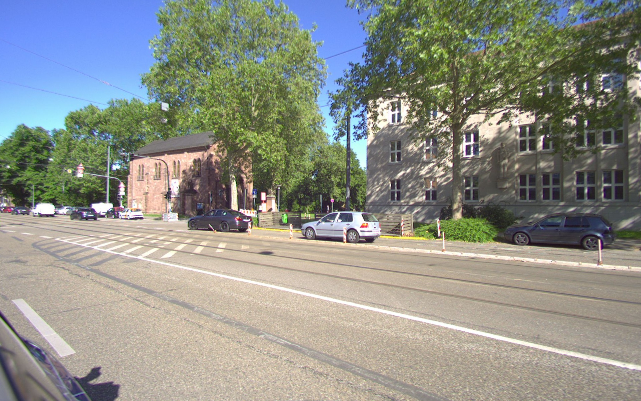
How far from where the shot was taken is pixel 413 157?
29208 millimetres

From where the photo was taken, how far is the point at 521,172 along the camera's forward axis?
79.8ft

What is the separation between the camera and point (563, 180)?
2266 cm

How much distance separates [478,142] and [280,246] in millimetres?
19267

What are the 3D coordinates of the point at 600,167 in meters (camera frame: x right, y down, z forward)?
(18.41, -2.01, 21.52)

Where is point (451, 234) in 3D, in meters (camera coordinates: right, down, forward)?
(7.07, 1.76, 17.28)

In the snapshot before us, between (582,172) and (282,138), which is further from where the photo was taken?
(282,138)

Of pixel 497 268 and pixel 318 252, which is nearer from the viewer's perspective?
pixel 497 268

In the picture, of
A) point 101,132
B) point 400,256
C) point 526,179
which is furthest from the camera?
point 101,132

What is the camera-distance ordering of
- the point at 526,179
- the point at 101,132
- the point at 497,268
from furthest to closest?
1. the point at 101,132
2. the point at 526,179
3. the point at 497,268

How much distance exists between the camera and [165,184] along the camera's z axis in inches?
1961

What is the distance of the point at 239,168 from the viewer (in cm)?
3859

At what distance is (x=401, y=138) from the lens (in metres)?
30.0

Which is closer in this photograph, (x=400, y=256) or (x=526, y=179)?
(x=400, y=256)

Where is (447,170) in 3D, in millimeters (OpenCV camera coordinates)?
(8930, -1883, 22532)

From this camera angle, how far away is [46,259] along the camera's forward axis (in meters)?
10.4

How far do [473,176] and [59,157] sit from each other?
7528 centimetres

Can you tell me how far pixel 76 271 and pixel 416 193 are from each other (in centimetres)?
2548

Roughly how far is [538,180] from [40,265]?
2769cm

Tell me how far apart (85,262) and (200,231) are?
1268cm

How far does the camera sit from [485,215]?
2226 cm

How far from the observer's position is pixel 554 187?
76.1 ft

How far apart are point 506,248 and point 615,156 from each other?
1271 cm
